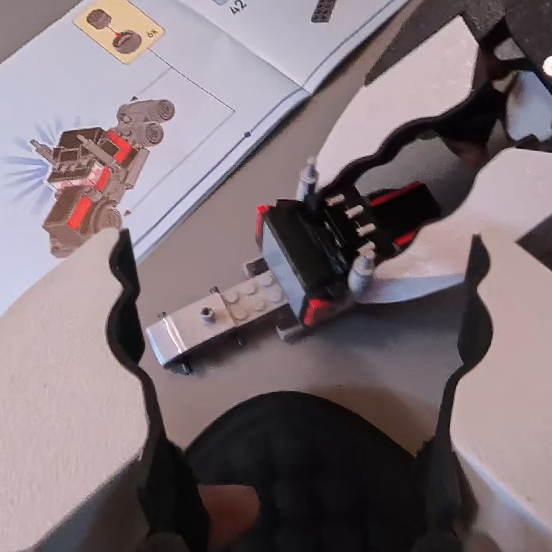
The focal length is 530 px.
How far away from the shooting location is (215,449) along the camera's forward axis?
19.7 centimetres

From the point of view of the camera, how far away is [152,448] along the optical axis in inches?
2.86

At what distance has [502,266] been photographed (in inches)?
4.16

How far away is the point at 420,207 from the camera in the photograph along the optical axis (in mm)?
218

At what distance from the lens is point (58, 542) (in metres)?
0.063

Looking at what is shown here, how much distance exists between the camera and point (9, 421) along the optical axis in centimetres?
7.8
